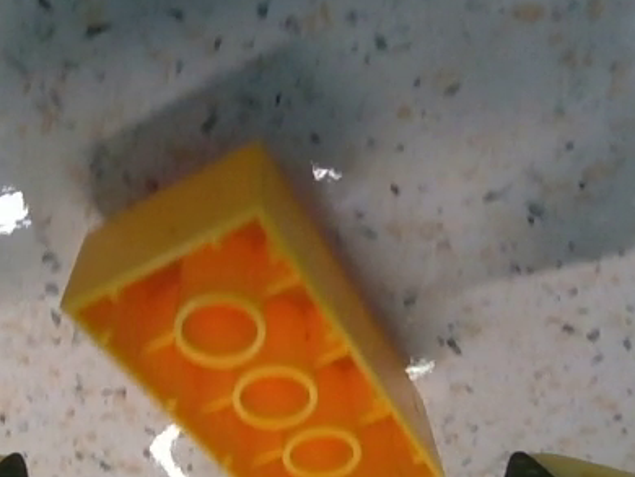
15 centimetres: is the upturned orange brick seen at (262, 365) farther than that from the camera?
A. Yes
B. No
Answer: B
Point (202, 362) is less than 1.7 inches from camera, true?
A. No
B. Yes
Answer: A
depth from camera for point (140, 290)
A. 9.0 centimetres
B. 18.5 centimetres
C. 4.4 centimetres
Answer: A
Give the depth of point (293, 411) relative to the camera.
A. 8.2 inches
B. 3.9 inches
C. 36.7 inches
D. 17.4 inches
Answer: B
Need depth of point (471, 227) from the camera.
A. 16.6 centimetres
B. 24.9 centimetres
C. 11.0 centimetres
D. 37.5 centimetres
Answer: C
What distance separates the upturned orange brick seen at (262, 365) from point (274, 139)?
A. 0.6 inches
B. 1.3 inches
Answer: B
